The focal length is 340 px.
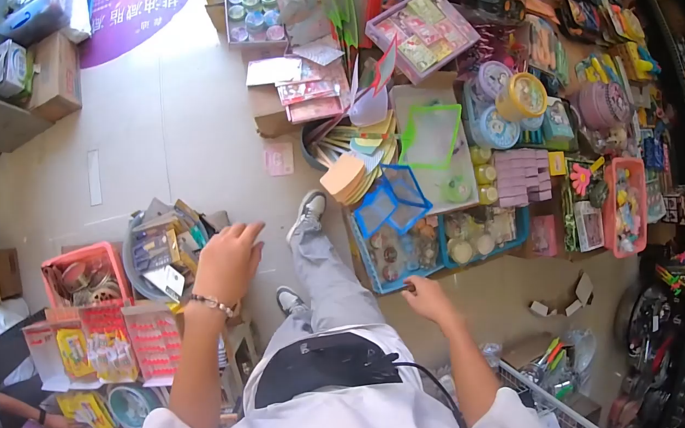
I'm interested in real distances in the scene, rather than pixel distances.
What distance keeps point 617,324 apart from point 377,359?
242.5 cm

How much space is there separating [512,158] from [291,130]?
0.904 metres

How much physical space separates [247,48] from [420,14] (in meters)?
0.632

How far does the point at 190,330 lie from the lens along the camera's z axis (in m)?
0.391

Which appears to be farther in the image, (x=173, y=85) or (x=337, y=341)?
(x=173, y=85)

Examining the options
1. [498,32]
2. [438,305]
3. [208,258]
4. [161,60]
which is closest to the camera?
[208,258]

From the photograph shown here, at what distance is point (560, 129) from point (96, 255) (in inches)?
72.51

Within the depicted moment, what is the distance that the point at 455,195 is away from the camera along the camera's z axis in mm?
1075

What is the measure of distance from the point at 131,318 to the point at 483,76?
1.358m

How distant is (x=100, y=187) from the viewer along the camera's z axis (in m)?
1.294

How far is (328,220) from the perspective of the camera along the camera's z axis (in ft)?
4.715

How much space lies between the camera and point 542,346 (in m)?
1.631

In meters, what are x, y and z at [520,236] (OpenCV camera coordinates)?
(0.787, 0.095, 1.339)

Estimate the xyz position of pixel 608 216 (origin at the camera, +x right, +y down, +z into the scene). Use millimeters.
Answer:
(1193, 5, 1158)

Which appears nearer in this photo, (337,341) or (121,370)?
(337,341)

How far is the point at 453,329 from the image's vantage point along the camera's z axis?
1.898 ft

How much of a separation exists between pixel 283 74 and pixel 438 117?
0.559m

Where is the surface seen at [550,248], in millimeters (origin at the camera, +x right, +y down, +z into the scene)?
(936, 151, 1300)

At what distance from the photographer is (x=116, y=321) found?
2.959 feet

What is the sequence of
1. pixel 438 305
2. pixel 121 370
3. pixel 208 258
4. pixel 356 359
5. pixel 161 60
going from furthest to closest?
pixel 161 60
pixel 121 370
pixel 438 305
pixel 356 359
pixel 208 258

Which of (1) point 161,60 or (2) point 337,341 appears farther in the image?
(1) point 161,60

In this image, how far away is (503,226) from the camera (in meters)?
1.302

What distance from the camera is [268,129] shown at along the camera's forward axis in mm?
1395
